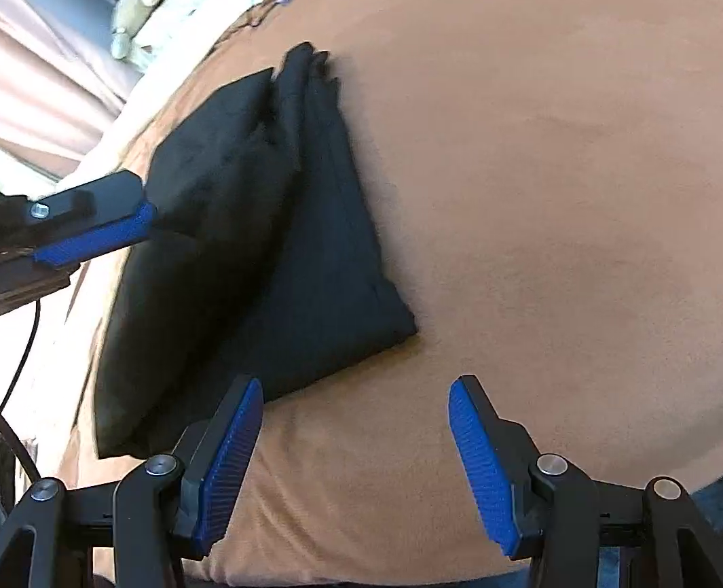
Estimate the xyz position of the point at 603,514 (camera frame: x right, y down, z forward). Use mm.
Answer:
(47, 43, 64)

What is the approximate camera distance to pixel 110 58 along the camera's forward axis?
1149 millimetres

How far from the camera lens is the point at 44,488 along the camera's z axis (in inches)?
2.40

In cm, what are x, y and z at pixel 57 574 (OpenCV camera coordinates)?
(-4.8, 4.6, 4.3)

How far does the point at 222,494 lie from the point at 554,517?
6.5 centimetres

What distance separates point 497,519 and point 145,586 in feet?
0.208

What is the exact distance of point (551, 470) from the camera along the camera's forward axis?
0.073 metres

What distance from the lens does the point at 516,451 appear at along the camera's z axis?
3.17 inches

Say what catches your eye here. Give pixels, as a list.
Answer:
- bed (597,143)
- garment (291,252)

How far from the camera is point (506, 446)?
0.271 ft

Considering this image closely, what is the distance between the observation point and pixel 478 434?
0.091 meters

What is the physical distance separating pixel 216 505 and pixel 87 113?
1.721 metres

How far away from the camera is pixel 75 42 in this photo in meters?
1.010

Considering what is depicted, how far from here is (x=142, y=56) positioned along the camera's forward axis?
1.229 meters

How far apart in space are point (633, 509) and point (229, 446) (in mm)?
86
